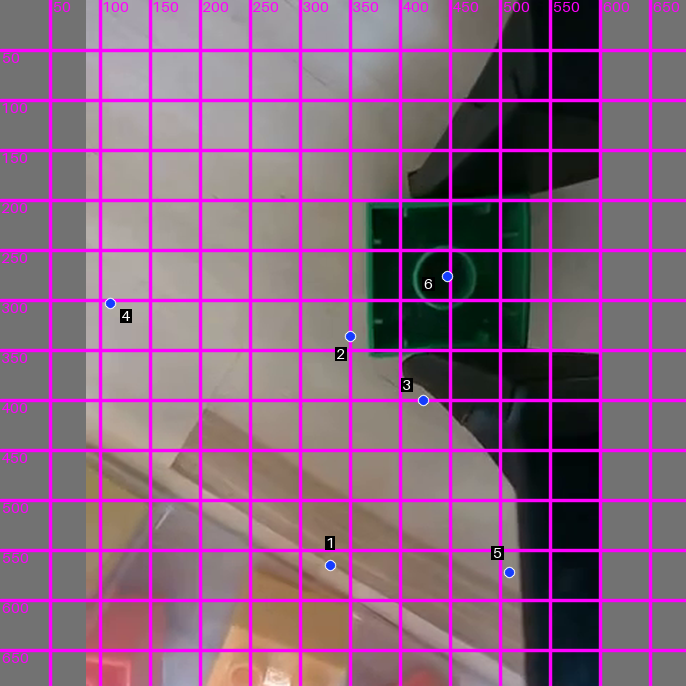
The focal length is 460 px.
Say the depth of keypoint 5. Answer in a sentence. From the lens, keypoint 5 is about 0.138 m away.
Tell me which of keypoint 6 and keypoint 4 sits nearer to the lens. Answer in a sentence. Of keypoint 6 and keypoint 4, the camera is closer to keypoint 6.
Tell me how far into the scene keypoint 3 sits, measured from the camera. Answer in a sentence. From where the picture was taken, keypoint 3 is about 0.125 m away.
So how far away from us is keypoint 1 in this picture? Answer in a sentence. The distance between the lens and keypoint 1 is 0.140 m.
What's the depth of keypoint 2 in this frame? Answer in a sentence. Looking through the camera, keypoint 2 is about 0.121 m away.
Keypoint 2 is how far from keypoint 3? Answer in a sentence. The straight-line distance between keypoint 3 and keypoint 2 is 0.026 m.
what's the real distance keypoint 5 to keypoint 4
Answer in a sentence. The distance of keypoint 5 from keypoint 4 is about 0.135 m.
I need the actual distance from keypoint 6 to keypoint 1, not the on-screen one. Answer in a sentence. In the real scene, keypoint 6 and keypoint 1 are separated by 0.093 m, point to point.
